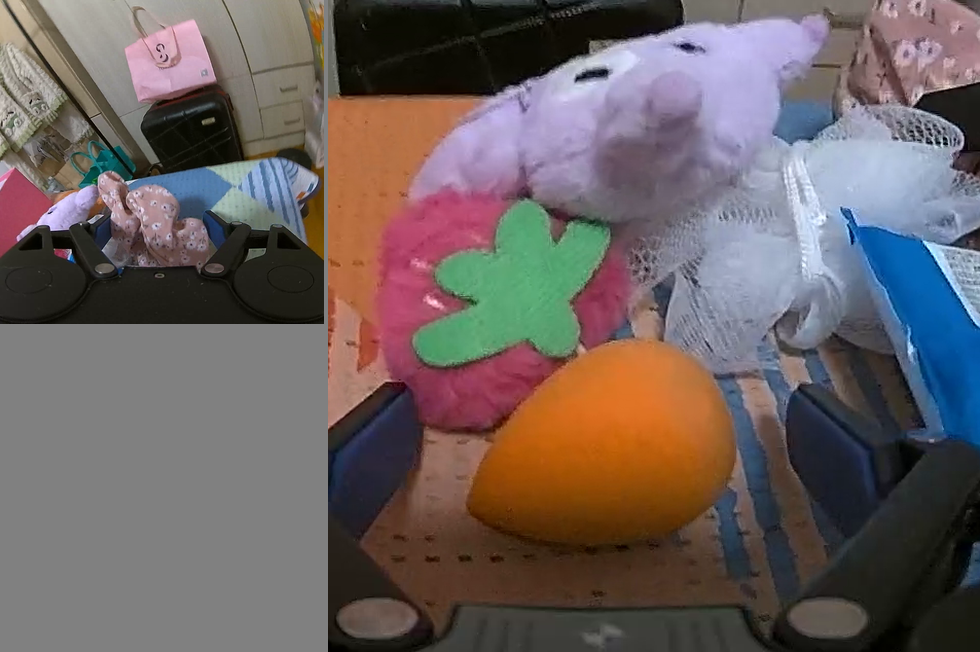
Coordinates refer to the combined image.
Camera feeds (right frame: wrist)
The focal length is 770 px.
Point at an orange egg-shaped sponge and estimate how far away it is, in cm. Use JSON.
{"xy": [601, 456], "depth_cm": 13.7}
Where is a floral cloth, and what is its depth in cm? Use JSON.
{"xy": [924, 49], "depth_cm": 19.8}
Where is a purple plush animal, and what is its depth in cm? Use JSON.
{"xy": [640, 115], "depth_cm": 15.7}
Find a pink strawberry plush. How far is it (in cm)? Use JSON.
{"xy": [486, 302], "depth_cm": 15.8}
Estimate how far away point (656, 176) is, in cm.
17.0
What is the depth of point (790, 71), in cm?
20.7
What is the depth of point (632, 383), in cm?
14.3
